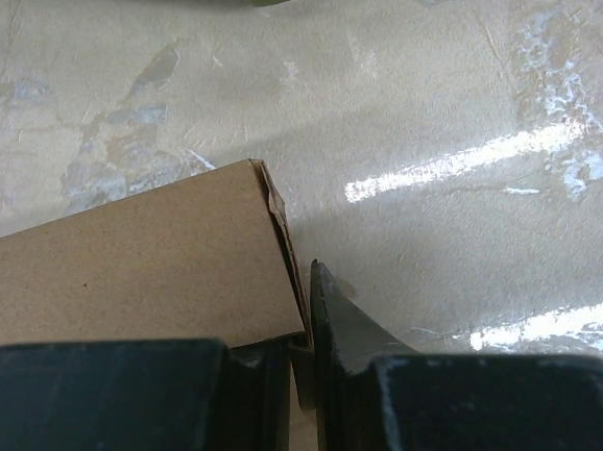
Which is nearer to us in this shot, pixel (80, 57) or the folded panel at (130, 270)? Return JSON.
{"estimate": "folded panel at (130, 270)"}
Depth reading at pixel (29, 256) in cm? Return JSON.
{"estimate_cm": 10}
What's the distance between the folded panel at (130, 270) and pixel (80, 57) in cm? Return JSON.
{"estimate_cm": 16}
